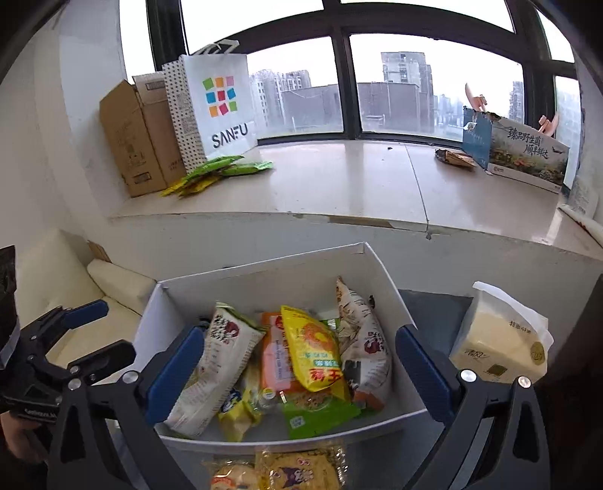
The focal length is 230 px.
Where along the depth axis is the spot at column 364, row 390, counting from the camera? Answer: about 0.182m
How much distance separates the camera from the spot at column 467, row 290? Answer: about 0.304m
Which has the larger distance to the camera, the spot at column 451, row 179 or the spot at column 253, row 83? Answer: the spot at column 253, row 83
What's the z-distance of the spot at column 453, row 307 from the camera? Answer: about 0.306m
